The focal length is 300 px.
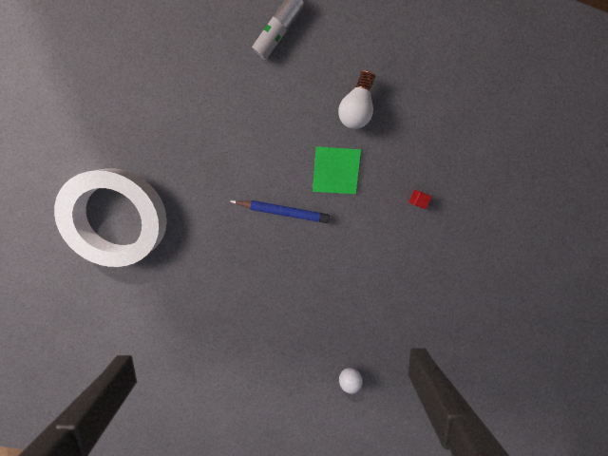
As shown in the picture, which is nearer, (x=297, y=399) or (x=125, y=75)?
(x=125, y=75)

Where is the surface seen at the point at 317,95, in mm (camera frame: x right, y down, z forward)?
(15, -149, 338)

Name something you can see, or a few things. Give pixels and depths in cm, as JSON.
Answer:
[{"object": "tile", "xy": [336, 170], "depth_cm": 36.0}, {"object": "ball", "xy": [351, 380], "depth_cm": 41.9}, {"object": "marker", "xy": [284, 211], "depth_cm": 36.3}, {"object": "block", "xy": [420, 199], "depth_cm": 36.1}, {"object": "battery", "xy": [277, 28], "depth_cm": 30.2}, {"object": "bulb", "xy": [358, 103], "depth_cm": 30.9}]

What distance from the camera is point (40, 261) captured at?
37.8 centimetres

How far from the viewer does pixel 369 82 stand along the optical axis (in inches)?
12.38

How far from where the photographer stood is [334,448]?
1.620 ft

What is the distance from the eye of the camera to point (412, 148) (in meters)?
0.361

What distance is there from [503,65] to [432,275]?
0.262 m

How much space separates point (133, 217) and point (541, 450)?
2.458 ft

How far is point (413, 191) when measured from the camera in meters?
0.376

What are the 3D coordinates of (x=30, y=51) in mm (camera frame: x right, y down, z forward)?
(-284, -183, 313)

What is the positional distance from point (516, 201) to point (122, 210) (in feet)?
1.620

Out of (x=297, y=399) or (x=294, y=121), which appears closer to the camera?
(x=294, y=121)

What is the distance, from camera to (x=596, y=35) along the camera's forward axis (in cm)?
33.5

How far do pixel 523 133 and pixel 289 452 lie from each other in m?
0.575

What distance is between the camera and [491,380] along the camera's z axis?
46.9 centimetres

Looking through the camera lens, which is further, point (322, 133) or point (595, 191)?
point (595, 191)

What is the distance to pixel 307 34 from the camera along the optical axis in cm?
32.1
